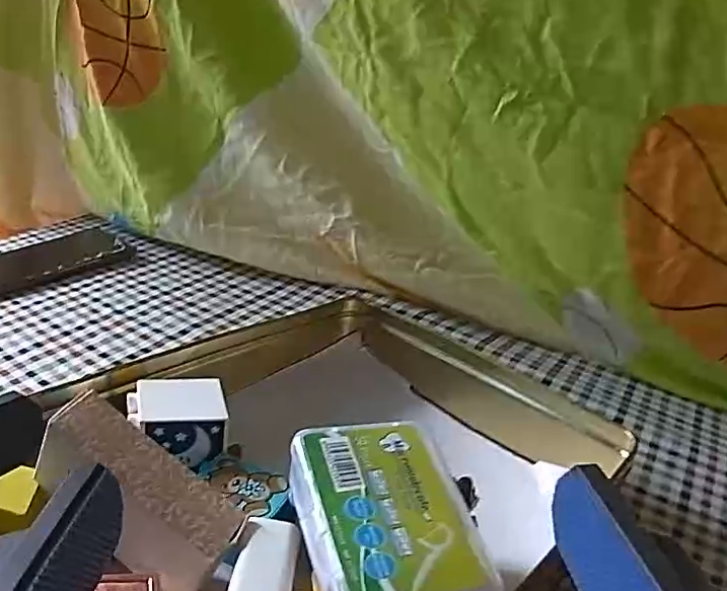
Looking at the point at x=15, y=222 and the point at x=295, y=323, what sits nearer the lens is the point at x=295, y=323.
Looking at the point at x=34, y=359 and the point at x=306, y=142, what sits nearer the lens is the point at x=34, y=359.
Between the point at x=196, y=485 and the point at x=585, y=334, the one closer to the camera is the point at x=196, y=485.
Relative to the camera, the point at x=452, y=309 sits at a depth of 0.478 metres.
